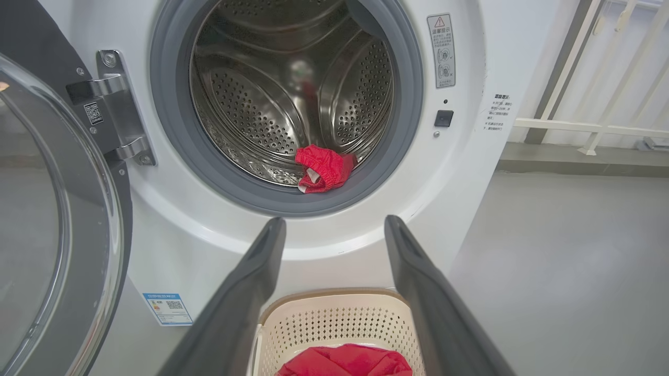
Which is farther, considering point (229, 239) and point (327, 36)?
point (327, 36)

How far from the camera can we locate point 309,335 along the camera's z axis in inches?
19.36

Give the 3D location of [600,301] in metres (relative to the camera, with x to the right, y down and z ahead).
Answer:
(0.684, 0.310, 0.614)

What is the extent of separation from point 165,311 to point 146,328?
102 millimetres

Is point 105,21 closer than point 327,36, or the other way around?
point 105,21

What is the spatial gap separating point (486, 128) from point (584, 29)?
1380 mm

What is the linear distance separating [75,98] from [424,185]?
42.2 centimetres

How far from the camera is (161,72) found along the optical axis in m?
0.276

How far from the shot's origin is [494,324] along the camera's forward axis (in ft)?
1.848

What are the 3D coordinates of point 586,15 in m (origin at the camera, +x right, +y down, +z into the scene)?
(1.137, -0.755, 1.071)

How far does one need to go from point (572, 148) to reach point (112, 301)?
194.4cm

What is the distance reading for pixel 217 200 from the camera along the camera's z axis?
0.374 meters

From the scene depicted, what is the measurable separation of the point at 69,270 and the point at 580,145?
6.788ft

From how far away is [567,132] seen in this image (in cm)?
139.3

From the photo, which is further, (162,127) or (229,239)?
(229,239)

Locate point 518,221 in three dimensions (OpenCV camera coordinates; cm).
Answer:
(65.9, 14.3, 89.6)

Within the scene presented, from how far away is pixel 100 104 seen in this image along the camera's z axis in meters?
0.250

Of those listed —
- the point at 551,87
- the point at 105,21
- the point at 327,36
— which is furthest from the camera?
the point at 551,87

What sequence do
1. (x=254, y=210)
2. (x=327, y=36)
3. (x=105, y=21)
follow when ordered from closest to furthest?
1. (x=105, y=21)
2. (x=254, y=210)
3. (x=327, y=36)

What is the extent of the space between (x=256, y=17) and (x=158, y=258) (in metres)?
0.479

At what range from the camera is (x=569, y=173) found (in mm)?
1260

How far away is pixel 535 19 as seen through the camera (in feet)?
0.868

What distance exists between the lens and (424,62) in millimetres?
299
